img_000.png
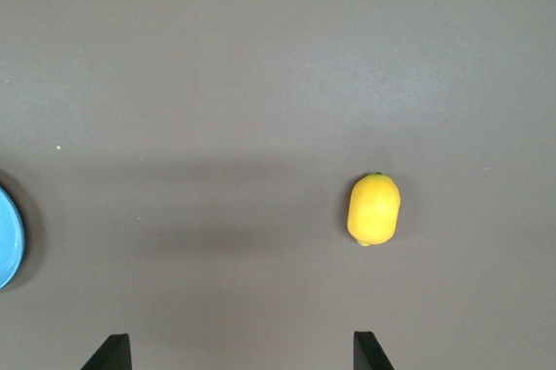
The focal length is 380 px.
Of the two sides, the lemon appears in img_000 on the right.
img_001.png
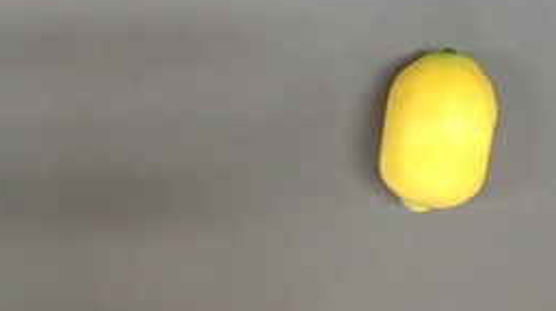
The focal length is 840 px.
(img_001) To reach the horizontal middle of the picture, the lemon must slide left.
